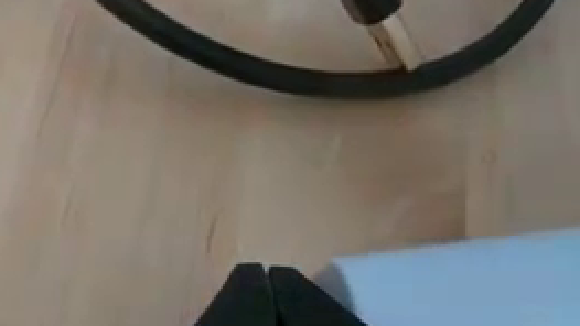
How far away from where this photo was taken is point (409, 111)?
152mm

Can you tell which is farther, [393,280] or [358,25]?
[358,25]

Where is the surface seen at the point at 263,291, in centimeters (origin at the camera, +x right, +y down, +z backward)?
(-0.4, 1.7, -9.5)

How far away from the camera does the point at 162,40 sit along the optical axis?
0.138 m

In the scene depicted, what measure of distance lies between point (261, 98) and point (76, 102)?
0.037m

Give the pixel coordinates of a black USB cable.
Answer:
(151, 16)

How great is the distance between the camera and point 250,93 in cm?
14.7

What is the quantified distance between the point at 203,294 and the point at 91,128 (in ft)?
0.129

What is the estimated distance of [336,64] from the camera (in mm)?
154

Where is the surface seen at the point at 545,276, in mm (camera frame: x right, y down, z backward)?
(37, 17, -108)

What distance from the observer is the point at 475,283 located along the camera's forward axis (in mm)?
105

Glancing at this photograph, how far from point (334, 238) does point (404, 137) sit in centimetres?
2.7

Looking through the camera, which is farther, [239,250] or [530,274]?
[239,250]

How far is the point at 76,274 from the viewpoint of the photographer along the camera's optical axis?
0.125 metres

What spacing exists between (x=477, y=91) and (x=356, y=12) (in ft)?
0.107

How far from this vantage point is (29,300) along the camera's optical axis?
12.2cm

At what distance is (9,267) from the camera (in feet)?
0.404

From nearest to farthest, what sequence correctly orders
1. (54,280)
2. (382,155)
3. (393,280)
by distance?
(393,280)
(54,280)
(382,155)
